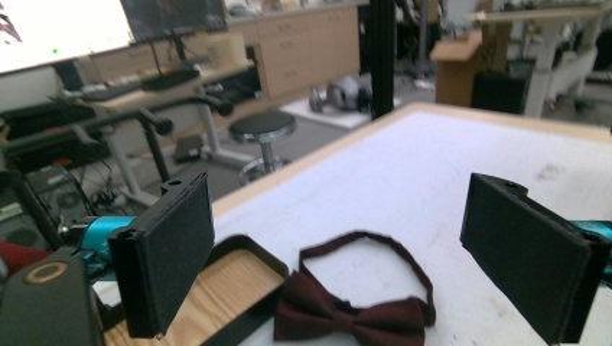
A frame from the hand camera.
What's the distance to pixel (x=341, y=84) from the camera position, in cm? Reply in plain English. The z-distance from the camera to pixel (x=341, y=84) is 251.6 cm.
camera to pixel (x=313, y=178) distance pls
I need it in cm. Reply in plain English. The camera is separated from pixel (x=313, y=178) by 50.1 cm.
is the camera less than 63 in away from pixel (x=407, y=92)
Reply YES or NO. NO
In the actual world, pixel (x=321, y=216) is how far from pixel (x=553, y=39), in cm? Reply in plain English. The distance separating pixel (x=321, y=216) and pixel (x=553, y=39) is roughly 198.1 cm.
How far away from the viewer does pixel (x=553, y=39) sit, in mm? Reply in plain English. The z-distance from the camera to pixel (x=553, y=39) is 1673 mm.
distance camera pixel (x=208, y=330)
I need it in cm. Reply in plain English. Pixel (x=208, y=330) sits 27.0 cm from the camera.
